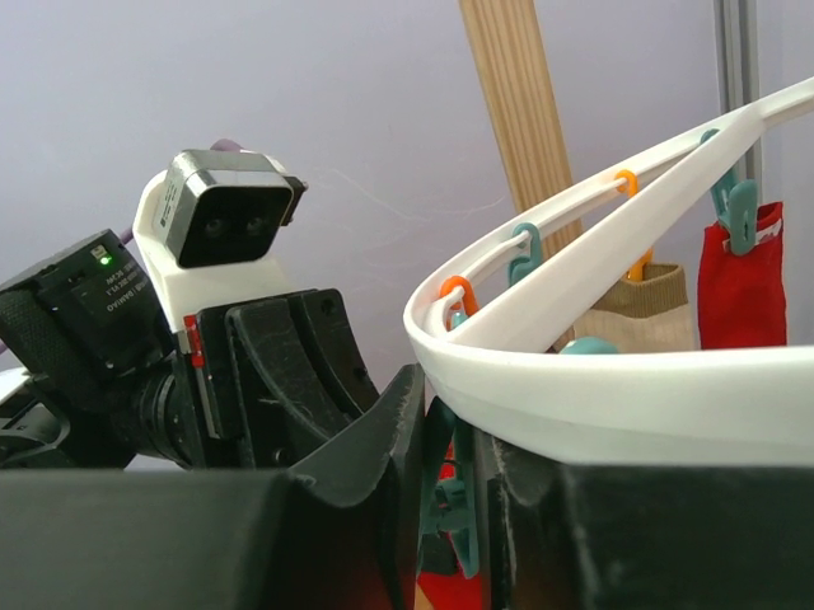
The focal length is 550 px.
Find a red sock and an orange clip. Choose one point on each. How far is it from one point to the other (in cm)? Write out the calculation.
Red sock: at (739, 282), depth ≈ 23.8 cm
Orange clip: at (454, 282), depth ≈ 18.6 cm
Difference across the image ≈ 12.4 cm
Depth difference = 23.8 - 18.6 = 5.2 cm
Straight-line distance = √(difference across the image² + depth difference²) = √(12.4² + 5.2²) = 13.4 cm
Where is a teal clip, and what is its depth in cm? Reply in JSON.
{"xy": [735, 196], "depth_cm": 22.0}
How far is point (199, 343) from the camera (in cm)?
20.0
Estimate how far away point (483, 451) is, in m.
0.096
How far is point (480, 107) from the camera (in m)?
0.607
